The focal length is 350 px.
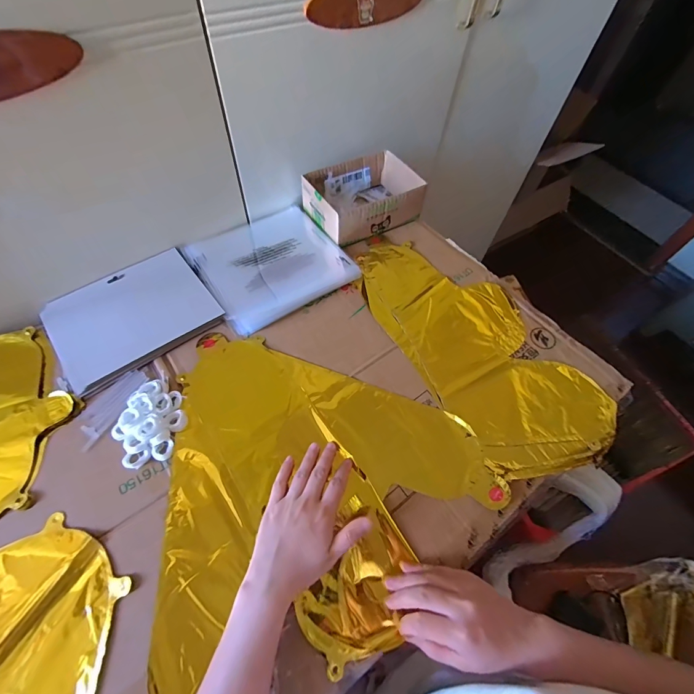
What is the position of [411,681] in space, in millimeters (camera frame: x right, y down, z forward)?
(75, 388, 406)

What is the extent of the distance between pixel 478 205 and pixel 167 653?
155.8cm

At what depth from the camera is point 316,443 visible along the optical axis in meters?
0.42

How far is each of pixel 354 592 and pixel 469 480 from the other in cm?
17.6

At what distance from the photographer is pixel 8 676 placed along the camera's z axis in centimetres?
30.9

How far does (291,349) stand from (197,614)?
309 mm

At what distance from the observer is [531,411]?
47.2 cm

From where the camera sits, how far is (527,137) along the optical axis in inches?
44.08

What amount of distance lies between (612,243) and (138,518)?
2.58 metres

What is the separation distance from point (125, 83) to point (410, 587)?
2.595 ft

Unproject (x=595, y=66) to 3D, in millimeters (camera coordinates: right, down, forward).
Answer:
(964, -1091, 1360)

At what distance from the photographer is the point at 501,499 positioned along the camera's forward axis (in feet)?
1.34

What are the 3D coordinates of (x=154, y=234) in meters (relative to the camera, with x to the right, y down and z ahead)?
(-0.347, -0.202, 0.630)

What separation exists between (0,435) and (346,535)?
0.42 meters

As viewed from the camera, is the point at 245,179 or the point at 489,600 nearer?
the point at 489,600

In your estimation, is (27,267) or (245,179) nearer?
(27,267)

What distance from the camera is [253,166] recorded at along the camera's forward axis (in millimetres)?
657

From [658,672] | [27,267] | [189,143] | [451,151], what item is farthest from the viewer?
[451,151]

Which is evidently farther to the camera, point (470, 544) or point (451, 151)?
point (451, 151)

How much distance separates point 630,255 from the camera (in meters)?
2.04

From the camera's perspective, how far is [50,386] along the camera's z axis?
0.46 m

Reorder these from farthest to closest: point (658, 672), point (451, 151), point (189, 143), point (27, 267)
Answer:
point (451, 151) → point (189, 143) → point (27, 267) → point (658, 672)

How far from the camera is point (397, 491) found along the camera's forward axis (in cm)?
40.9
